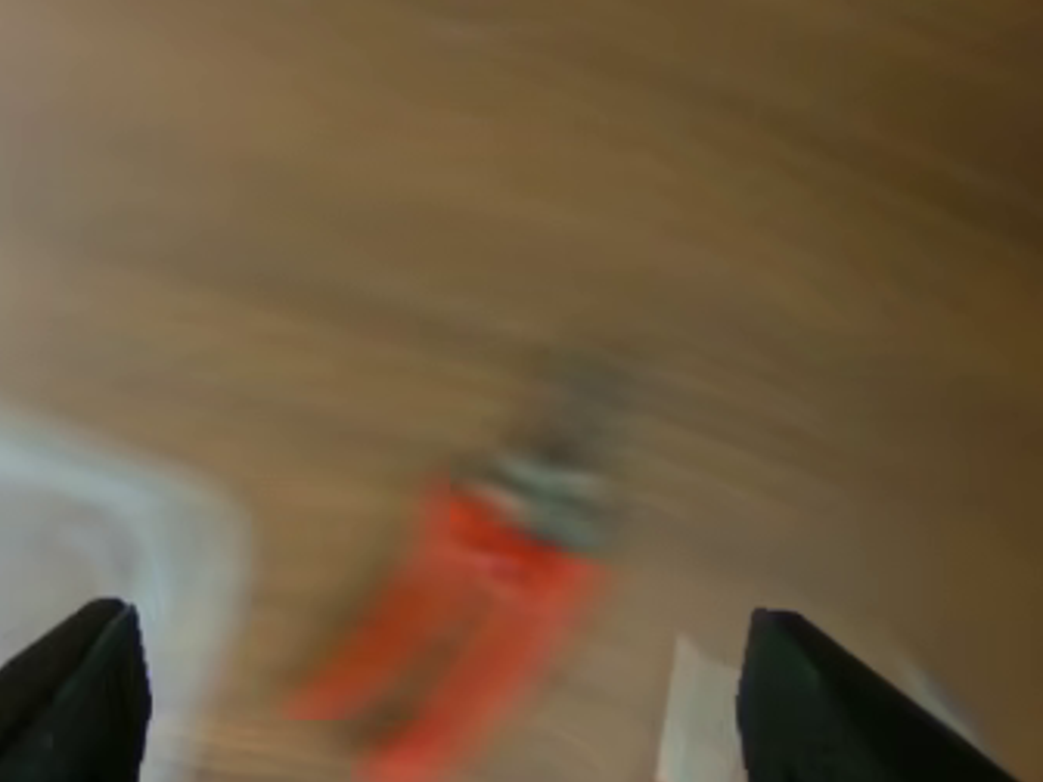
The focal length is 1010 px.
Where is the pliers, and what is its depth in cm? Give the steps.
Location: (501, 566)
Edge pixels: (420, 529), (565, 631)
Apparent span = √((565 - 420)² + (631 - 529)²) = 177 px
True span ≈ 6.3 cm
Distance from the camera = focal length · true span / apparent span = 1010 · 6.3 / 177 = 35.9 cm
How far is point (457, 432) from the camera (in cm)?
36.8
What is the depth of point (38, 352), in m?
0.353
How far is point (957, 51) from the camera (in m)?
0.442
